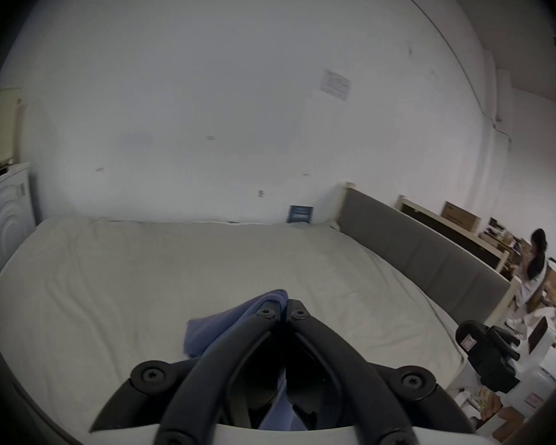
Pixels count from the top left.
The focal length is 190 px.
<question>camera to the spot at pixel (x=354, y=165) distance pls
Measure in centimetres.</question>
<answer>approximately 126.6 cm</answer>
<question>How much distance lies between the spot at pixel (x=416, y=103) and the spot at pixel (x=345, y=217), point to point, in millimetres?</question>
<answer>approximately 1362 mm</answer>
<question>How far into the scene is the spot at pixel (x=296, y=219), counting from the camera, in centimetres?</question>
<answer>approximately 128.7 cm</answer>
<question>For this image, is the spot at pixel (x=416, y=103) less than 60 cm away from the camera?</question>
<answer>no</answer>
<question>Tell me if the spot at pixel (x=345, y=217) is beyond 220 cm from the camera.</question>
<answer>no</answer>
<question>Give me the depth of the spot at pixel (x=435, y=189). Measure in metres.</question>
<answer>approximately 1.901 m</answer>
